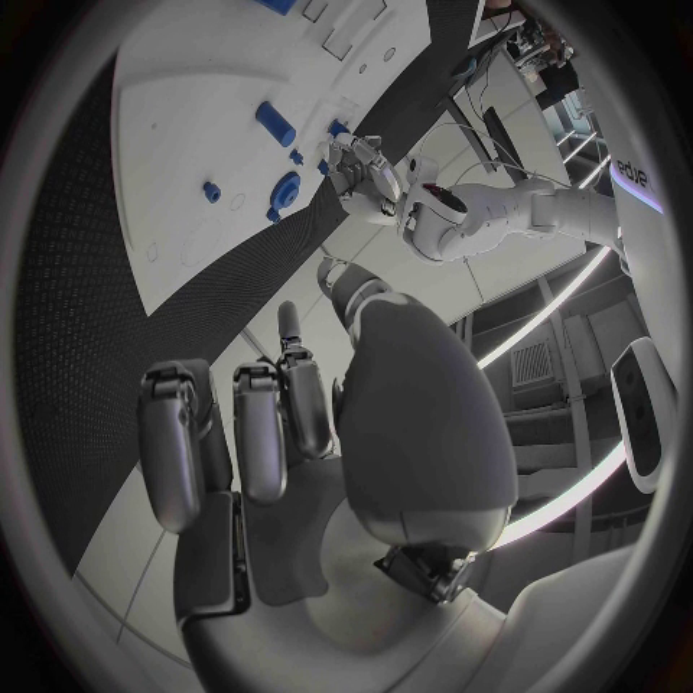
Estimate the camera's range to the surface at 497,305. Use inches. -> 91.4 inches.
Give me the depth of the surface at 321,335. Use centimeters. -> 134.3 centimeters.
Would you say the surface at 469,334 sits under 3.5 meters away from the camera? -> Yes.
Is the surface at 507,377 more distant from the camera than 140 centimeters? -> Yes.
